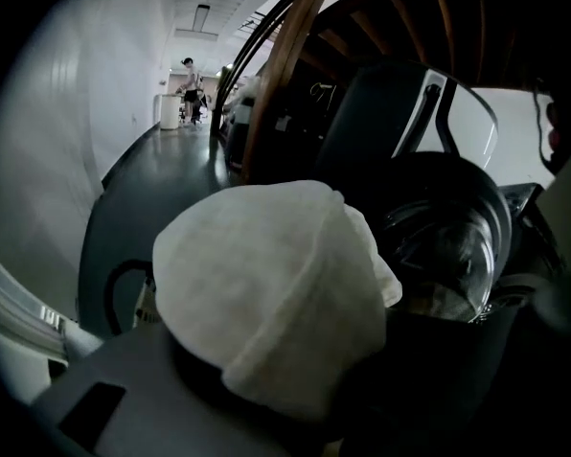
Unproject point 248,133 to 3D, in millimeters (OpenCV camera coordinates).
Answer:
(-300, -755, 1024)

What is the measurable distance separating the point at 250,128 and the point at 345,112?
78.2cm

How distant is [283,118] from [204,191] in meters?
0.999

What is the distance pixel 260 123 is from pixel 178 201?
79.0 centimetres

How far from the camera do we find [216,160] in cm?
154.4

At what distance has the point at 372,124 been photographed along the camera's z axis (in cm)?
42.2

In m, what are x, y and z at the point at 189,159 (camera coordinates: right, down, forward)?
(-1.081, -0.768, 1.379)

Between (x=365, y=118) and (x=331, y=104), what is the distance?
2.805ft

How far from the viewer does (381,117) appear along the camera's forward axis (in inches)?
15.24

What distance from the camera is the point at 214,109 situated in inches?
76.33

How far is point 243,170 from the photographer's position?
3.922ft

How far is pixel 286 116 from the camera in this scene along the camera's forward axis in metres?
1.208

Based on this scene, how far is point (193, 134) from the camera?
2.180 m

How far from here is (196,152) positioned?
1.569 metres

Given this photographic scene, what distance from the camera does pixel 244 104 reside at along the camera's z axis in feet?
3.316

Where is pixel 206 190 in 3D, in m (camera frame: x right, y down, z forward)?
(-0.628, -0.304, 1.061)
